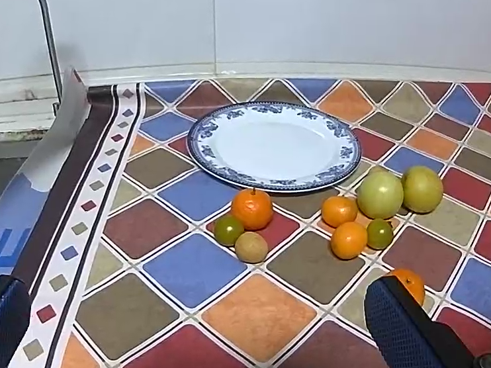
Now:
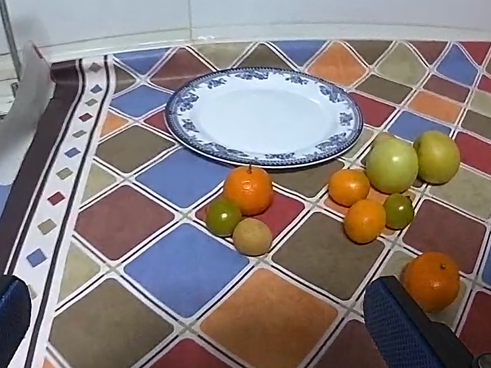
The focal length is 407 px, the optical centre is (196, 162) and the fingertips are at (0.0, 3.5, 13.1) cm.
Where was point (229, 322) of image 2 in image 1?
[225, 314]
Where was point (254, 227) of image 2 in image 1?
[253, 239]
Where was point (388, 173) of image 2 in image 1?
[375, 201]
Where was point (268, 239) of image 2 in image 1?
[265, 251]
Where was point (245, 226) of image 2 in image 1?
[245, 238]
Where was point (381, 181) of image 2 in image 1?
[368, 208]
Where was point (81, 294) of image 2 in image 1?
[105, 284]
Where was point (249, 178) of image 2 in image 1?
[253, 199]
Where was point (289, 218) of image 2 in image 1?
[285, 234]
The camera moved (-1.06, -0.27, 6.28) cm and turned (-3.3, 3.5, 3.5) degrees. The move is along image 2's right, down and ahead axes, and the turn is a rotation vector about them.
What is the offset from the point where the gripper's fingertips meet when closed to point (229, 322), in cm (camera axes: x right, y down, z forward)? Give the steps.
In image 1: (225, 314)
Lens distortion: small
Without the rotation = (225, 314) rotated by (3.3, -3.5, -3.5) degrees = (208, 286)
Shift in y = 286 - 322 = -36 px
Pixels from centre = 286 - 162 = 124 px
Depth = (focal length · move down - pixels from centre · move ahead) / shift = (407 · (-0.27) - 124 · 6.28) / (-36) = (-109.89 - 778.72) / (-36) = -888.61 / (-36) = 24.7 cm
Right of the camera ≈ 2.1 cm
Down from the camera ≈ 10.3 cm
Offset = (right, down, depth) - fingertips = (2.1, 10.3, 24.7) - (0.0, 3.5, 13.1) = (2.1, 6.8, 11.6) cm
If I closed now, would that point be between the fingertips? no
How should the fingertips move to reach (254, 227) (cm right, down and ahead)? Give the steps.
In image 1: (253, 239)
Lens distortion: small
Without the rotation = (253, 239) rotated by (3.3, -3.5, -3.5) degrees = (231, 212)
Shift in x = 231 - 254 = -23 px
Pixels from centre = 231 - 196 = 35 px
Depth = (focal length · move right - pixels from centre · move ahead) / shift = (407 · (-1.06) - 35 · 6.28) / (-23) = (-431.42 - 219.8) / (-23) = -651.22 / (-23) = 28.3 cm
Right of the camera = (x - centre x) · depth / focal length = (254 - 196) · 28.3 / 407 = 4.0 cm
Down from the camera = (y - centre y) · depth / focal length = (227 - 162) · 28.3 / 407 = 4.5 cm
Offset = (right, down, depth) - fingertips = (4.0, 4.5, 28.3) - (0.0, 3.5, 13.1) = (4.0, 1.0, 15.2) cm
If I closed now, would that point be between the fingertips? no
